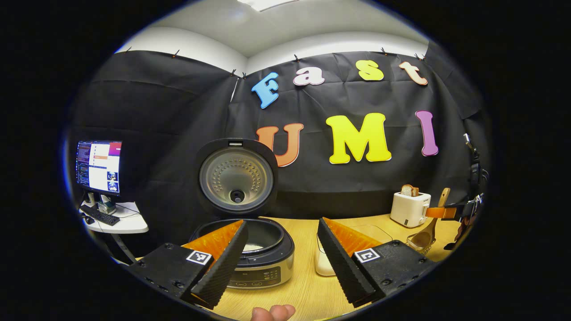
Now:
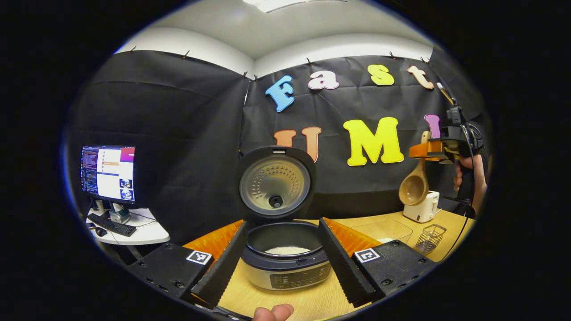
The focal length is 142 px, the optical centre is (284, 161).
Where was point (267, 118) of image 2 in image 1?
[252, 115]
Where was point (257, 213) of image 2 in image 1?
[219, 207]
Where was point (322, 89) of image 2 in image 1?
[307, 85]
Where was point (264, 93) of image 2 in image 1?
[250, 90]
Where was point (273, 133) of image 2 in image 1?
[256, 129]
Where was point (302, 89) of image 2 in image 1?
[287, 85]
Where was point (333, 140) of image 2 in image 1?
[315, 137]
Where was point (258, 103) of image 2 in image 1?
[245, 100]
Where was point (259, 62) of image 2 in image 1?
[252, 60]
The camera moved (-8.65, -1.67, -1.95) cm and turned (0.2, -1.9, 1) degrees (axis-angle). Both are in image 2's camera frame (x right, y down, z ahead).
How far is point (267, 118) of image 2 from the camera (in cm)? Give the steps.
Match in image 1: (252, 115)
Lens distortion: too large to triangulate
Depth by eye ~ 98.1 cm
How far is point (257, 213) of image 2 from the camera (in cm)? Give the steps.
Match in image 1: (219, 207)
Lens distortion: too large to triangulate
Depth by eye ~ 35.5 cm
